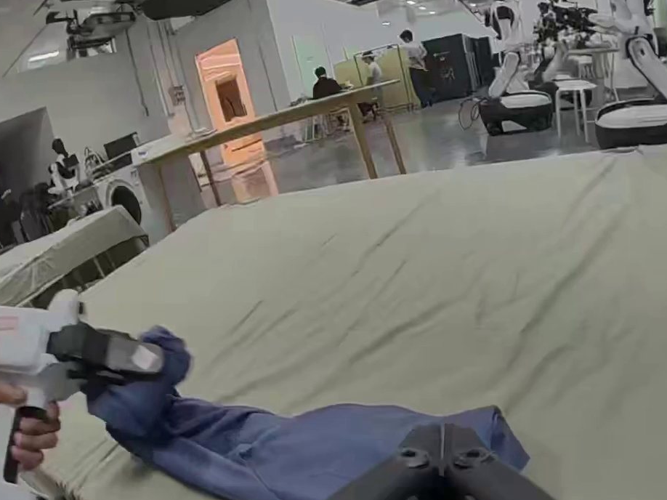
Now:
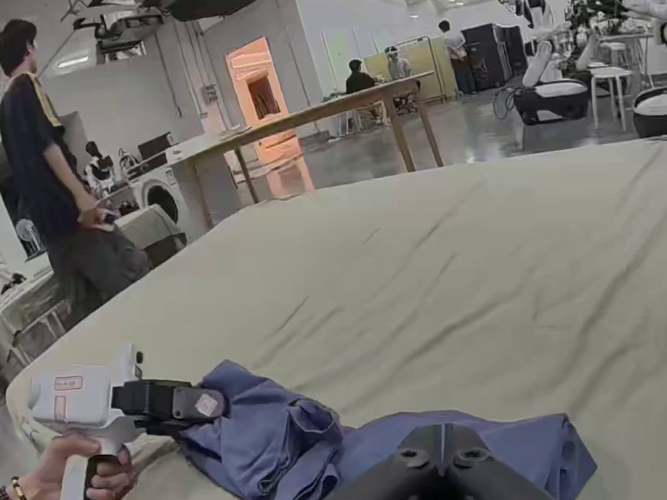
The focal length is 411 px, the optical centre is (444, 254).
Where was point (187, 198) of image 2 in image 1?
[151, 200]
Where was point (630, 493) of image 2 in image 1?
[562, 485]
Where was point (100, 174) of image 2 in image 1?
[65, 173]
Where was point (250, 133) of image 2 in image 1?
[216, 135]
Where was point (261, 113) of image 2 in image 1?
[228, 116]
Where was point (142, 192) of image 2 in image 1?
[106, 192]
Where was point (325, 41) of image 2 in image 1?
[295, 45]
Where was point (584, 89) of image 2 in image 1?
[549, 101]
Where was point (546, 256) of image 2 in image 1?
[494, 261]
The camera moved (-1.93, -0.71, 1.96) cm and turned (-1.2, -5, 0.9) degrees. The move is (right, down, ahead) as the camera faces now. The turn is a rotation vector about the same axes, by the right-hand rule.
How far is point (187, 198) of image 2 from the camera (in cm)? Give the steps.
In image 1: (151, 200)
Lens distortion: too large to triangulate
Estimated depth: about 253.7 cm
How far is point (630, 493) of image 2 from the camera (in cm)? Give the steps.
In image 1: (562, 485)
Lens distortion: too large to triangulate
Estimated depth: about 24.9 cm
